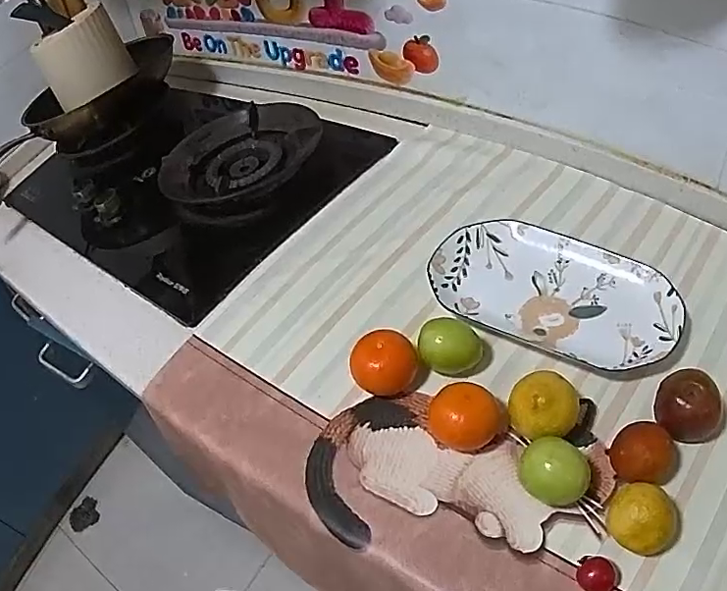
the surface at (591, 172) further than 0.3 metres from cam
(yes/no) yes
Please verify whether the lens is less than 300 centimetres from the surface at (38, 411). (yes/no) yes
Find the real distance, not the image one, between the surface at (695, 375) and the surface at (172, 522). 130.2 centimetres
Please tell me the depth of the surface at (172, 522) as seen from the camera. 139.0 centimetres
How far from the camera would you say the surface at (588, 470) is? 44.8 centimetres
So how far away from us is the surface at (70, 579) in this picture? 133.3 centimetres
